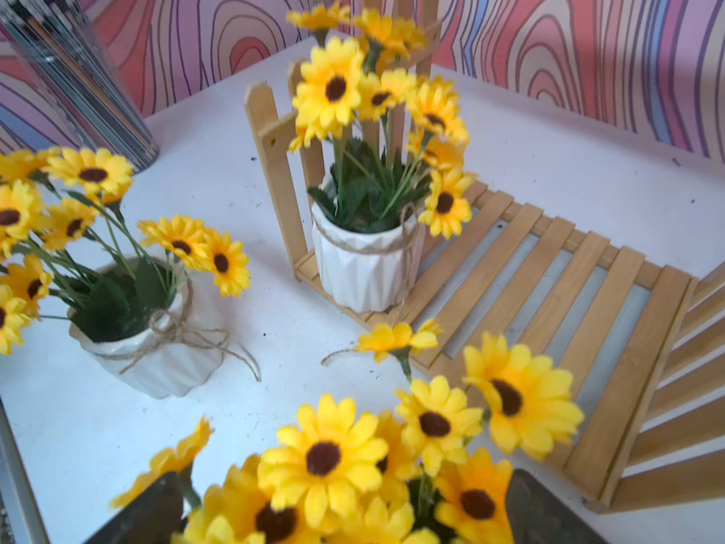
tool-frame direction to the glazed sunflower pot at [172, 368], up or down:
Down
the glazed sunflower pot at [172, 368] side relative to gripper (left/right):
Left
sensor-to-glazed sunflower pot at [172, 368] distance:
25.2 cm
